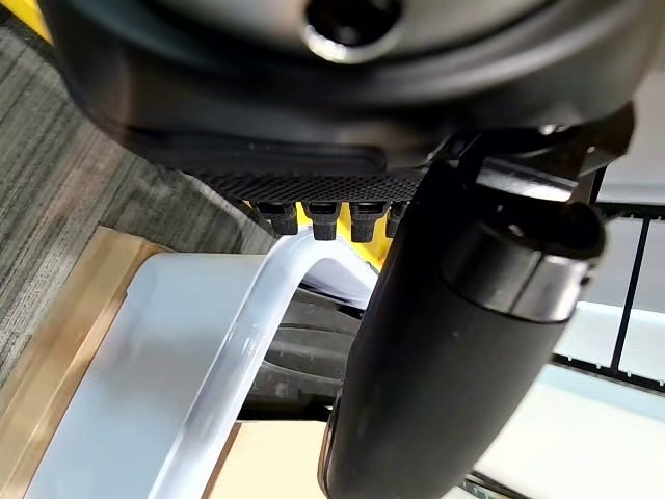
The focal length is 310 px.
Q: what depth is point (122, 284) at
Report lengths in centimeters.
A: about 40.1 cm
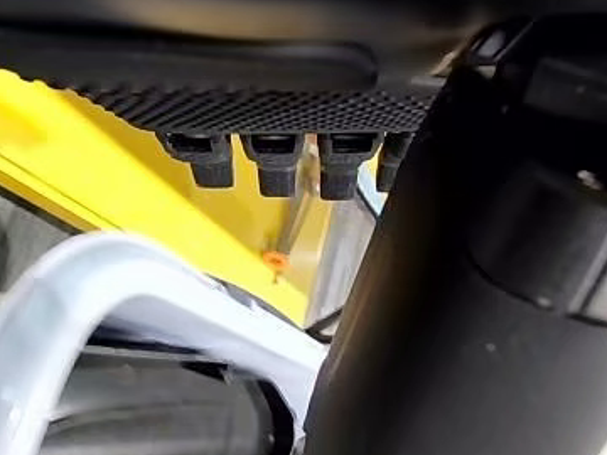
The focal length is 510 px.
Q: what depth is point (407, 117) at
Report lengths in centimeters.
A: about 9.1 cm
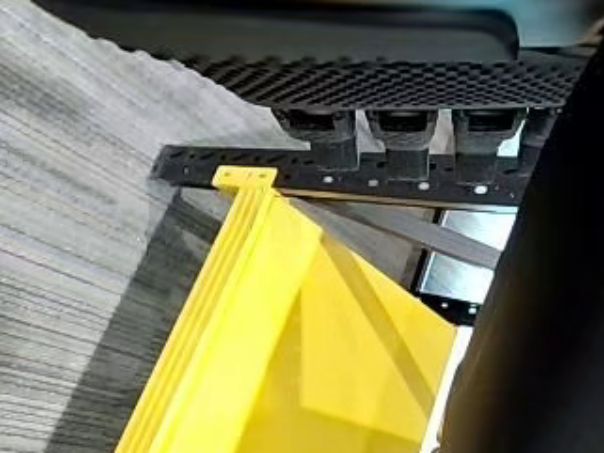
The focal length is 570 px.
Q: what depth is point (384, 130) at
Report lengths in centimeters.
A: about 15.7 cm
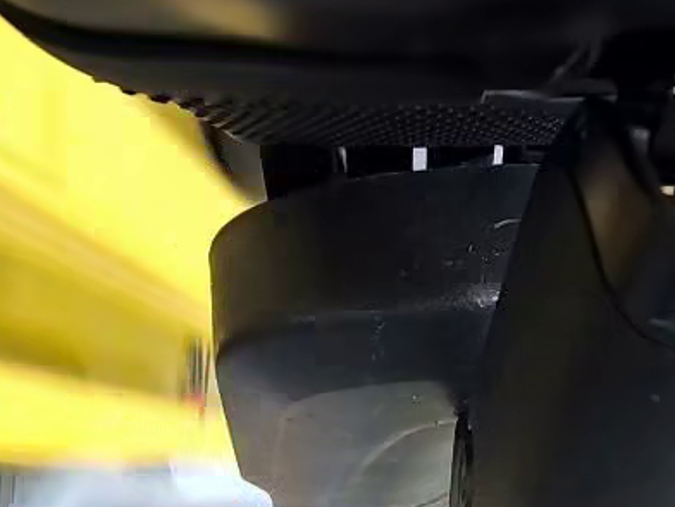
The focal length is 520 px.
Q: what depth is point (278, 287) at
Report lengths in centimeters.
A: about 10.4 cm
